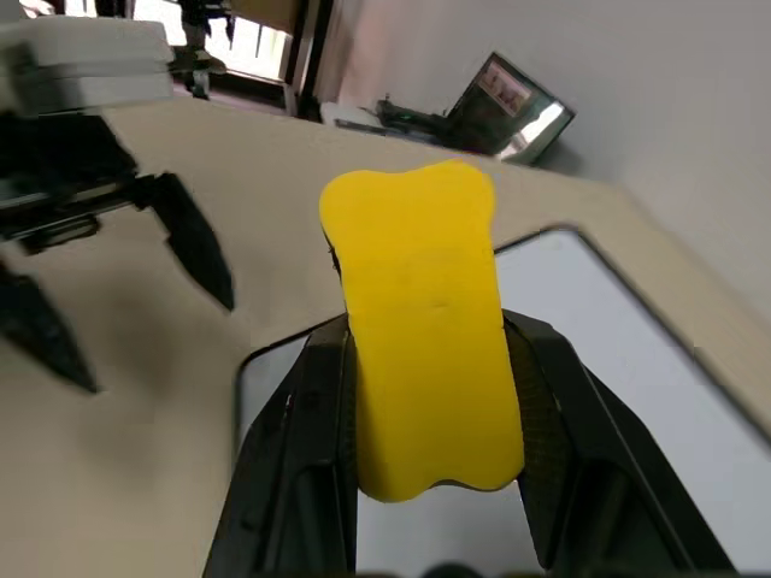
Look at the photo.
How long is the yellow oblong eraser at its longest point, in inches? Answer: 2.2
